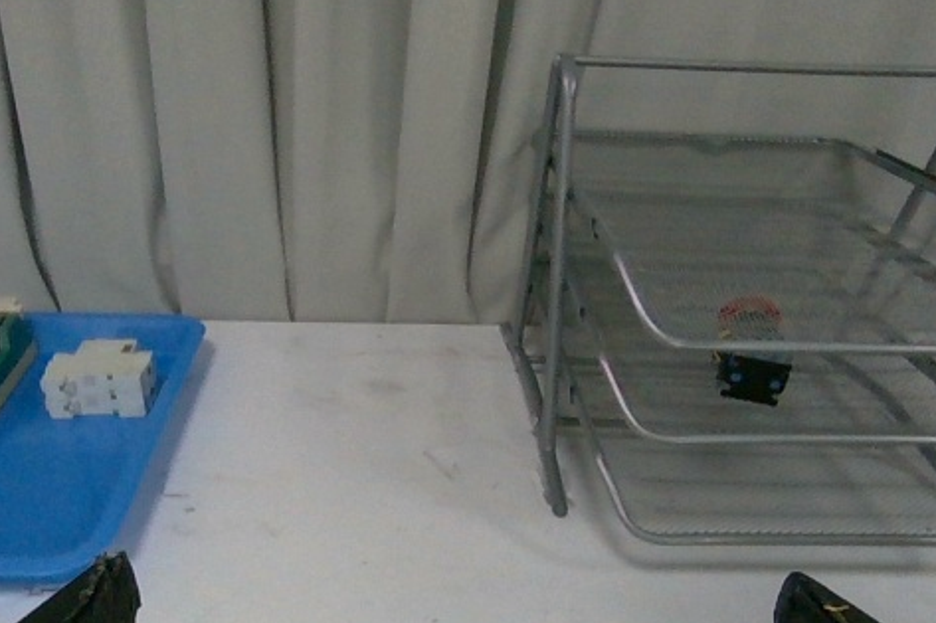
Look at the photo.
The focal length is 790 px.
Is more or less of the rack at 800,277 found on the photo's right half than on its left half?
more
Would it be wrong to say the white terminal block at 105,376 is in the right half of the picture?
yes
